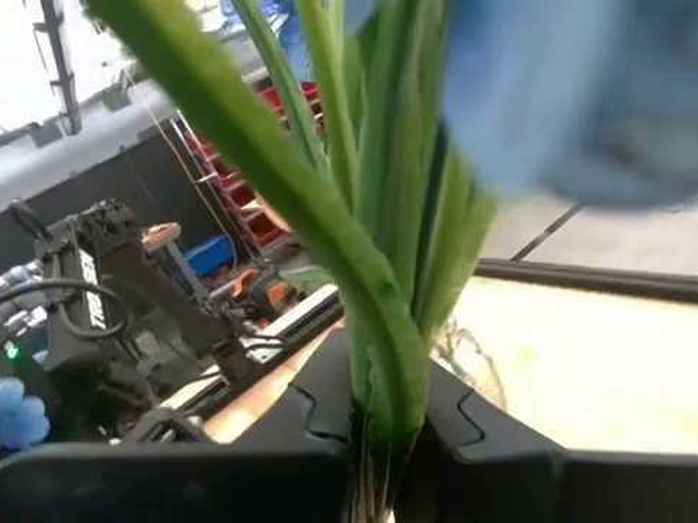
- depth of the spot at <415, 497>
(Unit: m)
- approximately 0.072 m
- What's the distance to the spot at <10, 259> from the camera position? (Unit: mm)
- approximately 4055 mm
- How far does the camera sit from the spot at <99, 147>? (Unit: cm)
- approximately 430.1 cm
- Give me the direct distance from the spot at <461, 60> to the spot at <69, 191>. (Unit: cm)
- approximately 491.1 cm
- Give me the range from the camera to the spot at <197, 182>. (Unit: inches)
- approximately 176.1 in
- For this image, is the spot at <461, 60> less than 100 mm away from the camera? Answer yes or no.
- yes
